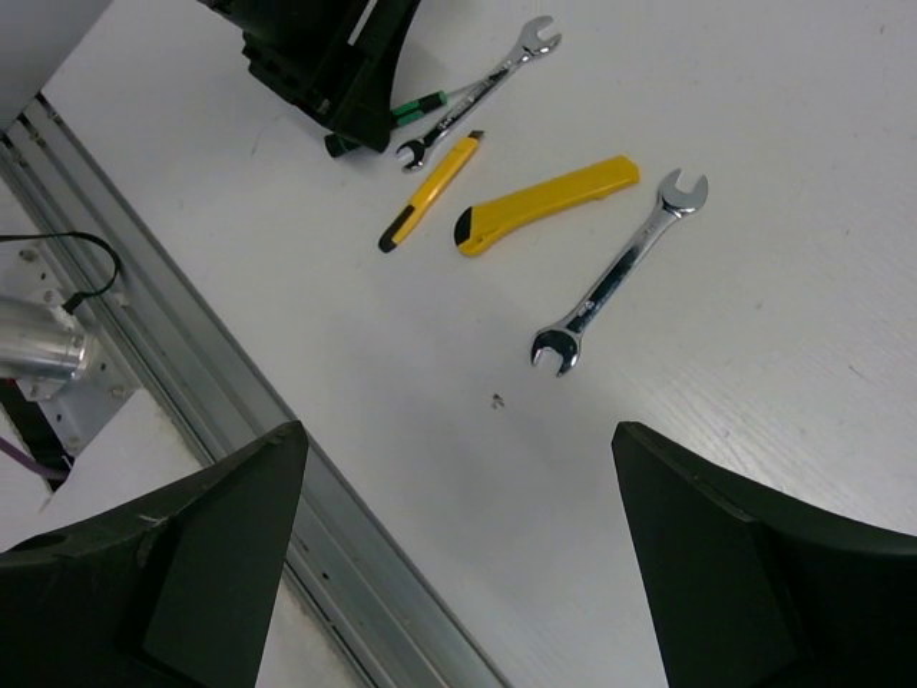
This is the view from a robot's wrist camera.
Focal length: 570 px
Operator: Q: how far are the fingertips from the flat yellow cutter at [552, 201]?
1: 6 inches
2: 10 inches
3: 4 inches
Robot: 2
